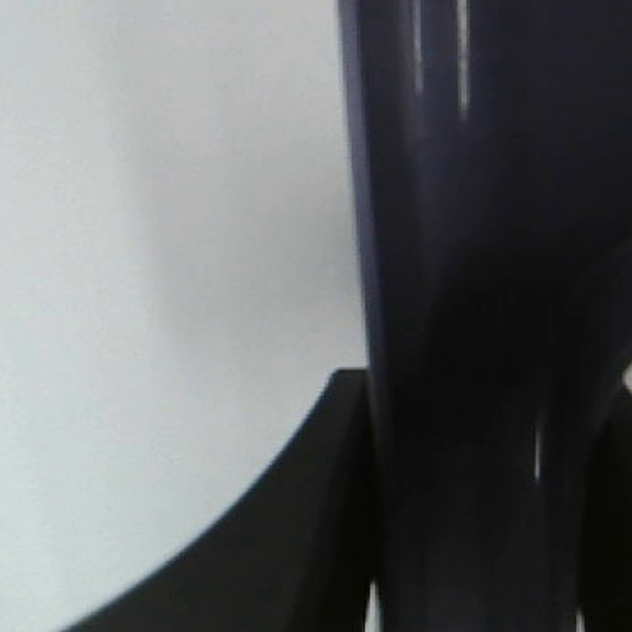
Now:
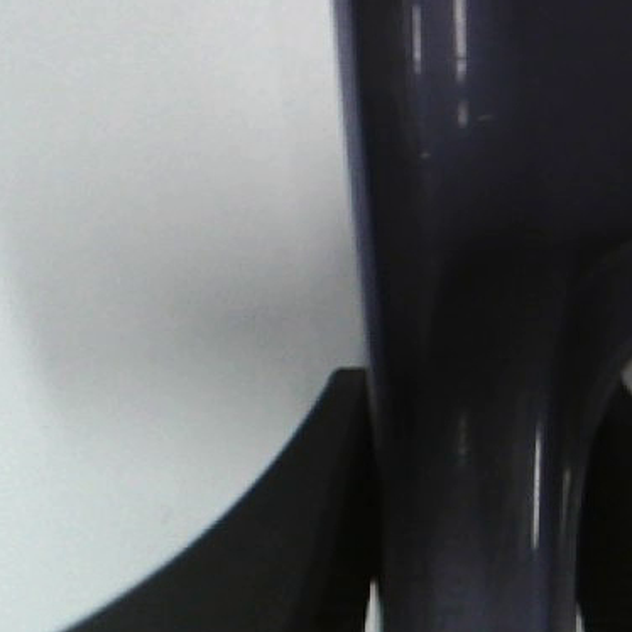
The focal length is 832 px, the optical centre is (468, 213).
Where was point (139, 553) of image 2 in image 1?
hidden
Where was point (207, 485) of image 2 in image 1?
hidden
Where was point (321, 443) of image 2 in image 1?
on the gripper
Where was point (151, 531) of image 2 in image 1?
hidden
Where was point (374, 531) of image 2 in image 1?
on the gripper
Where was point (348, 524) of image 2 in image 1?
on the gripper
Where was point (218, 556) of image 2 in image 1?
on the gripper
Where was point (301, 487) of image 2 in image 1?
on the gripper
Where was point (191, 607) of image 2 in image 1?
on the gripper
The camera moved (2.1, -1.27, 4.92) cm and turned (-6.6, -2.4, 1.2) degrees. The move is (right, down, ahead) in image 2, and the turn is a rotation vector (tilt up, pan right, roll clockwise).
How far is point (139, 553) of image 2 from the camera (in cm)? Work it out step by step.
In image 1: hidden, so can't triangulate
Depth by eye ≈ 15.9 cm
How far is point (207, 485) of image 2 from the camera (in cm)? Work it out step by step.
In image 1: hidden, so can't triangulate
Depth by eye ≈ 15.2 cm
